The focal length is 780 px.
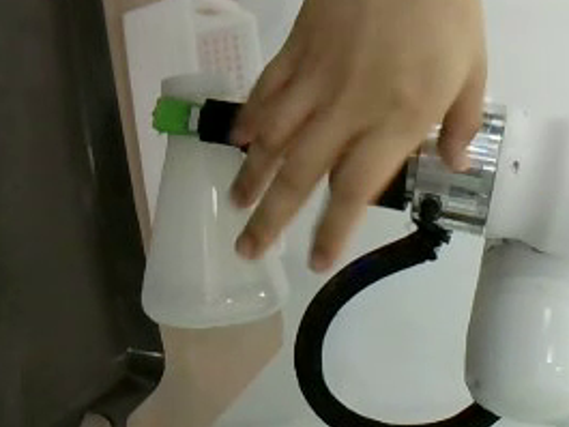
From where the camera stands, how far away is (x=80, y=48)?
2.131 feet

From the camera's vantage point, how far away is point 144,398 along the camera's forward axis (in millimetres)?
657

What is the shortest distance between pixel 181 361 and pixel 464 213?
420 millimetres

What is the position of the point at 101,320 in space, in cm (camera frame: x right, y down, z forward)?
(-15.8, 9.0, 65.4)

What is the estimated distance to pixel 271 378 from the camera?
1.77 metres

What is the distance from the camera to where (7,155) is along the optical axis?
21.45 inches

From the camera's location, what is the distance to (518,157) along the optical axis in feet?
1.50

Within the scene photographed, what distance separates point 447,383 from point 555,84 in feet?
2.29

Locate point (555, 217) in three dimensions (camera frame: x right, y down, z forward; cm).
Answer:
(16.5, 0.1, 45.8)

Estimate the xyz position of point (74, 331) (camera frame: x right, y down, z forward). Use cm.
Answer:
(-17.1, 9.2, 60.6)

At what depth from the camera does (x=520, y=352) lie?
0.49 m

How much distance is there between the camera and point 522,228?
1.546 ft

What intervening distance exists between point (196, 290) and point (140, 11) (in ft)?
1.12

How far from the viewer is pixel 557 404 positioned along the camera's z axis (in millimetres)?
489

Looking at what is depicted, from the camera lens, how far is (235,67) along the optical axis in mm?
928

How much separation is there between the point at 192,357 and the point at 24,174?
0.33m

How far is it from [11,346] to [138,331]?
18.4 cm
